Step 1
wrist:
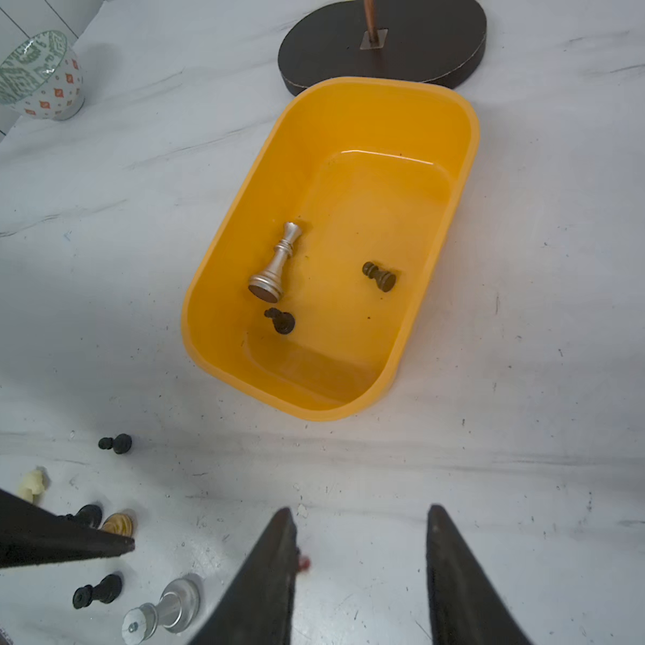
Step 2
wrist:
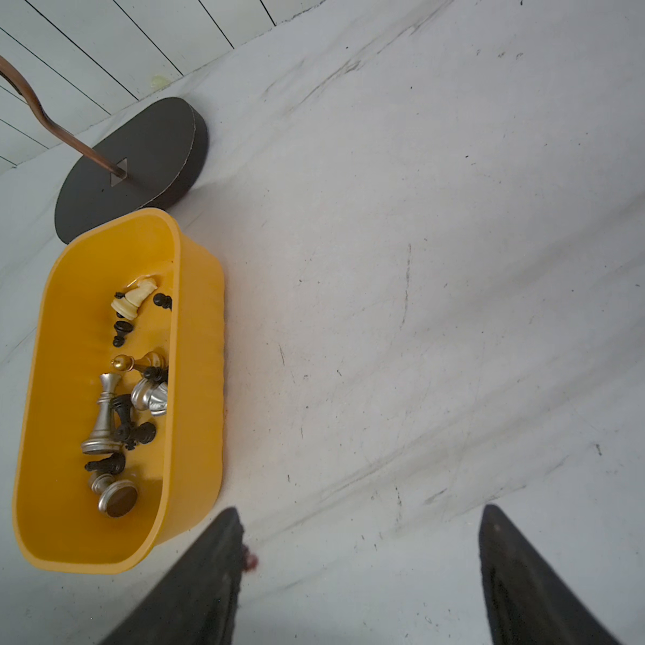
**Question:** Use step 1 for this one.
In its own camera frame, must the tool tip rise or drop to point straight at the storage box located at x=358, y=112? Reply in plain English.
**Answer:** The gripper should go up.

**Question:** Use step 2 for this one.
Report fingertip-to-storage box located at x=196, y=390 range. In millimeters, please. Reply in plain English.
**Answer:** Estimated at 204mm.

